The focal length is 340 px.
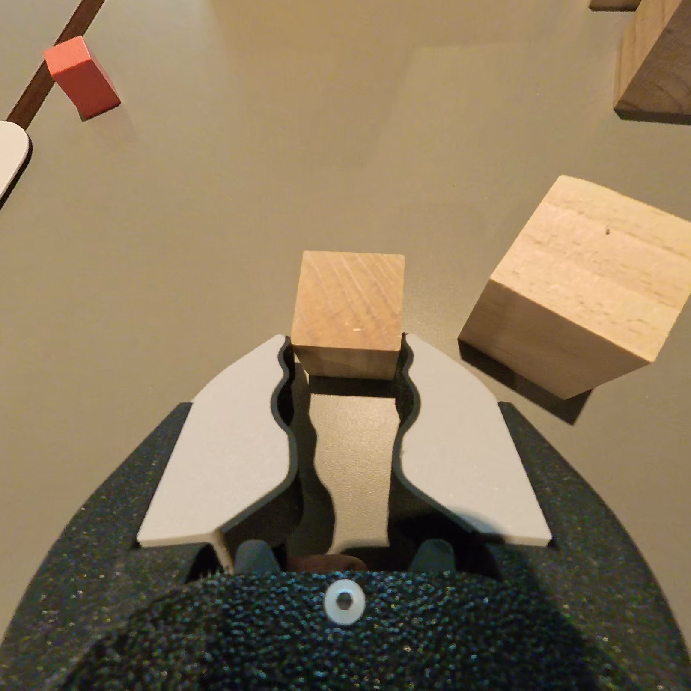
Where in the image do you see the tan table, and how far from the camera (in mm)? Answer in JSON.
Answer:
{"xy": [248, 180], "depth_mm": 205}

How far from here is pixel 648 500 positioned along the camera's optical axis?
12.6 cm

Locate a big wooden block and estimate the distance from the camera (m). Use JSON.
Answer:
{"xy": [689, 47], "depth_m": 0.166}

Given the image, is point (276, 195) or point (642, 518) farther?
point (276, 195)

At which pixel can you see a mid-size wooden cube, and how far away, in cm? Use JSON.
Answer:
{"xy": [586, 287], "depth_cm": 10.6}

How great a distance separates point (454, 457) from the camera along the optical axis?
76 mm

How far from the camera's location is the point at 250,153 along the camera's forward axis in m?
0.212

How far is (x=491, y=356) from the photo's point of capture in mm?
151

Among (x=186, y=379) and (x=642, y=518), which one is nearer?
(x=642, y=518)

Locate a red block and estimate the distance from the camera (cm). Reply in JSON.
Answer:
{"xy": [81, 75], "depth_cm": 22.1}

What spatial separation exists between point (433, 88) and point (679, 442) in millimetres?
222

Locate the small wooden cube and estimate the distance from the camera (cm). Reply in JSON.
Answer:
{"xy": [348, 309], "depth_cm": 12.5}

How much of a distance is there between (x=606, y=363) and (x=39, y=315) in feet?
0.841

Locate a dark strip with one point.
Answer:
[70, 34]

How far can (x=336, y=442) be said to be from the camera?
0.146 meters

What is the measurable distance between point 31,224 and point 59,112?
91 mm

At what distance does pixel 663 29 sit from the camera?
0.163m

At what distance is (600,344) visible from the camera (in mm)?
104

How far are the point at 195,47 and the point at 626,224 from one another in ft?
0.951

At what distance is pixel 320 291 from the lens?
0.421 ft

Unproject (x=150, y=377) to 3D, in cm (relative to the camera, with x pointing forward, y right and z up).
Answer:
(16.6, -9.4, -1.7)

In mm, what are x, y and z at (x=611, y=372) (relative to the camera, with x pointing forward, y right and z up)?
(110, 86, -9)

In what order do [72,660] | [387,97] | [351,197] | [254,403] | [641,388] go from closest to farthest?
1. [72,660]
2. [254,403]
3. [641,388]
4. [351,197]
5. [387,97]
